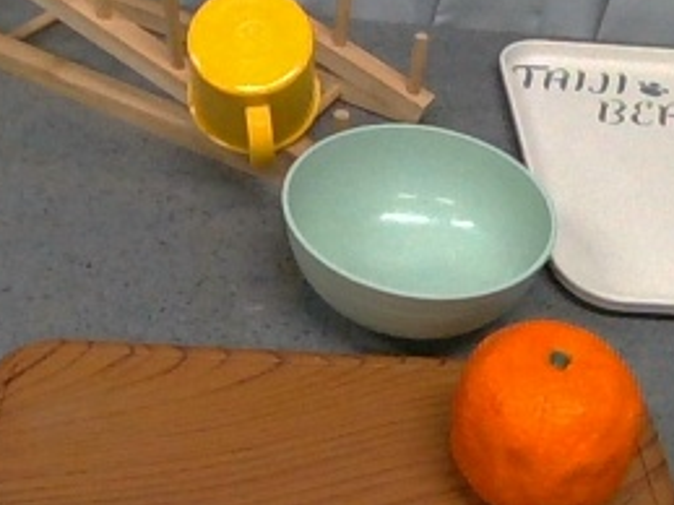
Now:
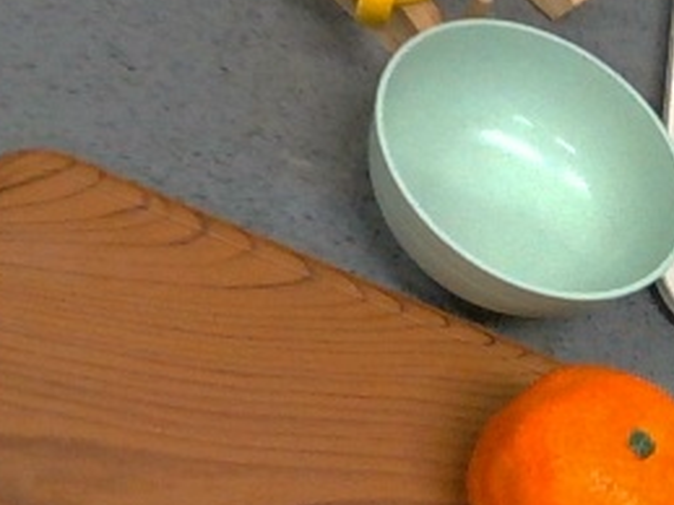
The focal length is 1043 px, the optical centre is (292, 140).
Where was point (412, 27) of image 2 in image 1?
[294, 157]
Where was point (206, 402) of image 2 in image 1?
[230, 476]
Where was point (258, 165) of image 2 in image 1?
[214, 301]
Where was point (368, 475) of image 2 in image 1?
[378, 488]
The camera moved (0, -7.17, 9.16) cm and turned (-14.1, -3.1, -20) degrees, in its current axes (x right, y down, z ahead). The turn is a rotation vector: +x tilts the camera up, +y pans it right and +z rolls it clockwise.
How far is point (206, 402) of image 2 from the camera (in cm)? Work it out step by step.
Same point in image 1: (230, 476)
Lens distortion: small
Corrected for the turn = (230, 476) rotated by (14.1, 3.1, 20) degrees = (224, 183)
Disparity in y = 183 − 402 = -219 px
Pixels from centre = 183 − 140 = 43 px
Depth = (focal length × move down − pixels from centre × move ahead) ÷ disparity = (1043 × (-7.17) − 43 × 9.16) ÷ (-219) = (-7478.31 − 393.88) ÷ (-219) = -7872.19 ÷ (-219) = 35.9 cm
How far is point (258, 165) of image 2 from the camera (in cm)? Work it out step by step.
Same point in image 1: (214, 301)
Lens distortion: small
Corrected for the turn = (214, 301) rotated by (14.1, 3.1, 20) degrees = (264, 21)
Disparity in y = 21 − 165 = -144 px
Pixels from centre = 21 − 140 = -119 px
Depth = (focal length × move down − pixels from centre × move ahead) ÷ disparity = (1043 × (-7.17) − (-119) × 9.16) ÷ (-144) = (-7478.31 − (-1090.04)) ÷ (-144) = -6388.27 ÷ (-144) = 44.4 cm
